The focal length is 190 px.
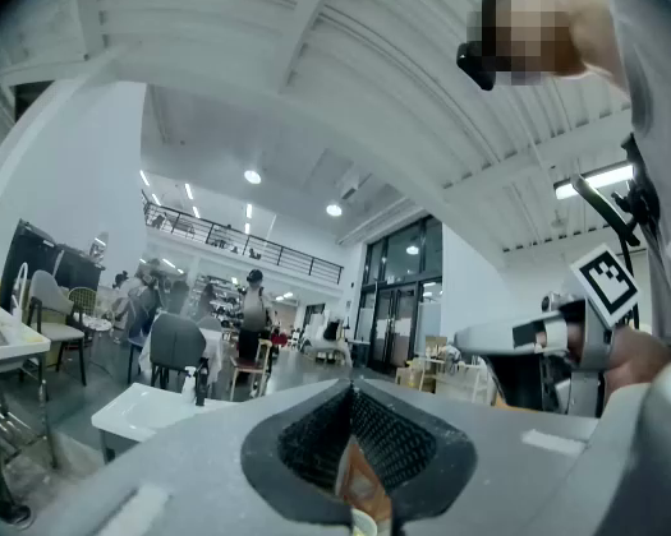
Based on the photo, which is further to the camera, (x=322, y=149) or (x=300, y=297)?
(x=300, y=297)

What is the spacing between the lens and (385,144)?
4.981 feet

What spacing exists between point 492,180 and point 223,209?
773.1 cm

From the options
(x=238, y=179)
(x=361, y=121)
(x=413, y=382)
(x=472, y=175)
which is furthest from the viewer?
(x=238, y=179)

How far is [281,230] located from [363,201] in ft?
10.512

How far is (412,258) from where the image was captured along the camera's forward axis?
5401 millimetres

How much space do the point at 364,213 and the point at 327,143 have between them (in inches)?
219.76

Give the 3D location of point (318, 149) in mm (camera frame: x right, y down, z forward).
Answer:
(-495, -3333, 5041)

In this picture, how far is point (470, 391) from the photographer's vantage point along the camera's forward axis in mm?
2269

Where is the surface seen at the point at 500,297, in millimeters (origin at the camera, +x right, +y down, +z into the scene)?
(2778, 461, 2586)

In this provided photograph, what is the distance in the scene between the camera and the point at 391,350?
4.808 metres

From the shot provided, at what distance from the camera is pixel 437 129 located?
1.320m

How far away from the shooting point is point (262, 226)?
7.168 metres

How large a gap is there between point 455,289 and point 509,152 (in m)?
2.794

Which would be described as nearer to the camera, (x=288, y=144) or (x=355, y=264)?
(x=288, y=144)

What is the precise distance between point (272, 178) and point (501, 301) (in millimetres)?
7065

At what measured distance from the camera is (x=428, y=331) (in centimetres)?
403.4

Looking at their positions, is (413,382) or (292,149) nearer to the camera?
(413,382)

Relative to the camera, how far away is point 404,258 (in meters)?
5.687

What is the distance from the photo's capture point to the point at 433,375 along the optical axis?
2848 millimetres

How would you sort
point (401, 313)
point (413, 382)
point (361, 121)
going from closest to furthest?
point (361, 121)
point (413, 382)
point (401, 313)

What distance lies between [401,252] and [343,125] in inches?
197.48

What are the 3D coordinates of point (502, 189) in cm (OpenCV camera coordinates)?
(178.4, -89.8, 160.2)
